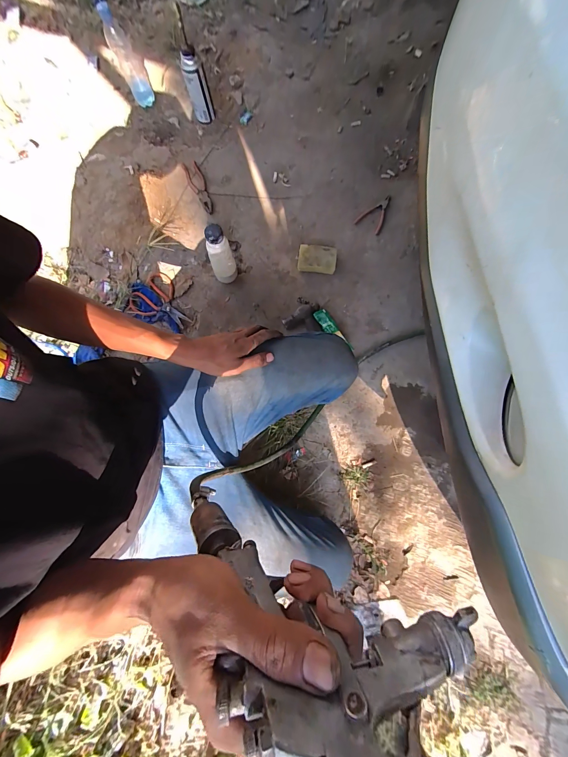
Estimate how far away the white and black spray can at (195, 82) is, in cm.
90.8
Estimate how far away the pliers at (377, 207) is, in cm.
86.9
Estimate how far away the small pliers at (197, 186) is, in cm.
90.1
